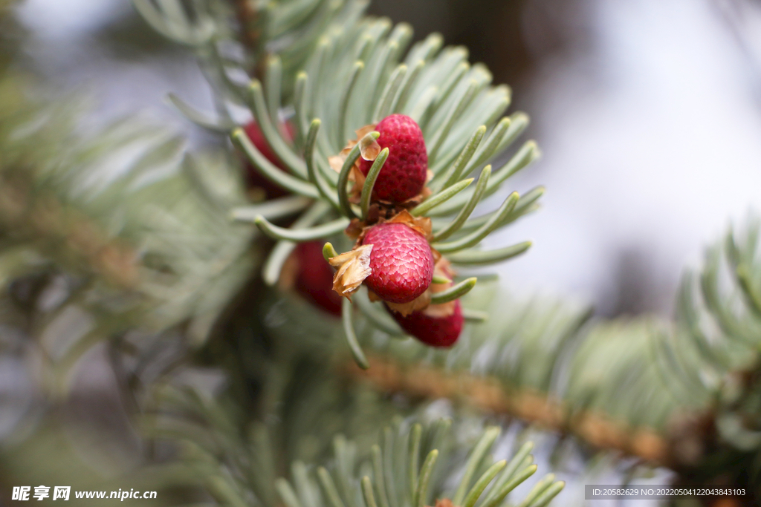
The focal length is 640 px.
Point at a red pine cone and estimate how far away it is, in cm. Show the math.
Position in the image: (400, 159)
Opposite edges: (397, 201), (403, 115)
Size in pixels = √((403 − 397)² + (201 − 115)²) = 86 px
Real size ≈ 1.4 cm
Distance = focal length × real size / size in pixels = 640 × 1.4 / 86 = 10.4 cm
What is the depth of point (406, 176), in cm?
10.4
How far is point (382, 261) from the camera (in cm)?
9.4
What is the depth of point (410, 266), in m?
0.09
